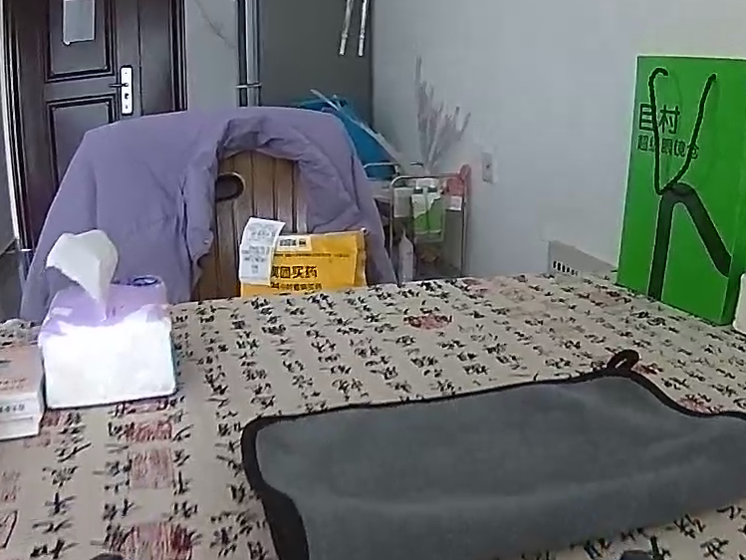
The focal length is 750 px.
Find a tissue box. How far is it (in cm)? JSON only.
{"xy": [108, 350], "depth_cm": 52.8}
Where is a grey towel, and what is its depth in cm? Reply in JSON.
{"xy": [324, 467], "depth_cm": 42.9}
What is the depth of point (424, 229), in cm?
220.2
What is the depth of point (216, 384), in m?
0.579
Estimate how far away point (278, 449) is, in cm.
45.0
